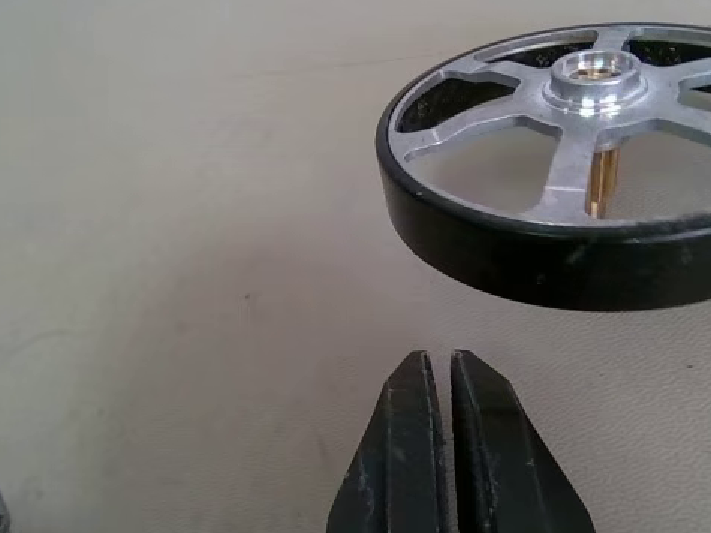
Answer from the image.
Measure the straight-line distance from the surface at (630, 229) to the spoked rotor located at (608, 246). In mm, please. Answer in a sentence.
The surface at (630, 229) and the spoked rotor located at (608, 246) are 3 millimeters apart.
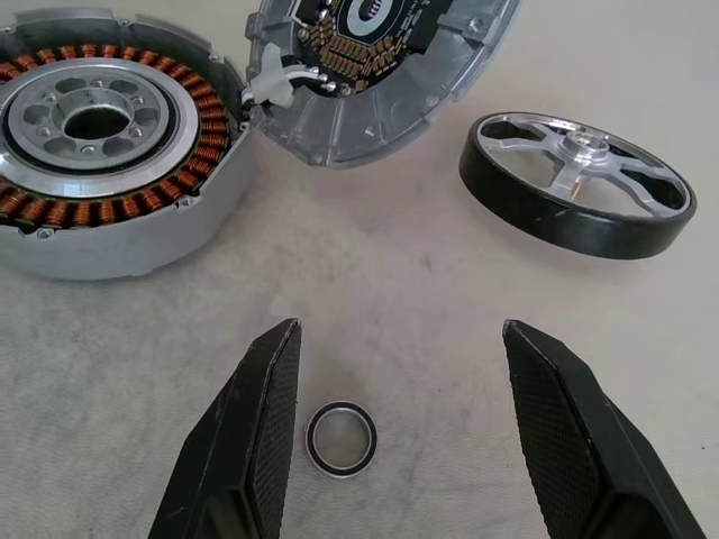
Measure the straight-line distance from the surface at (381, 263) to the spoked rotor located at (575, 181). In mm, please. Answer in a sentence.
The surface at (381, 263) and the spoked rotor located at (575, 181) are 84 millimeters apart.
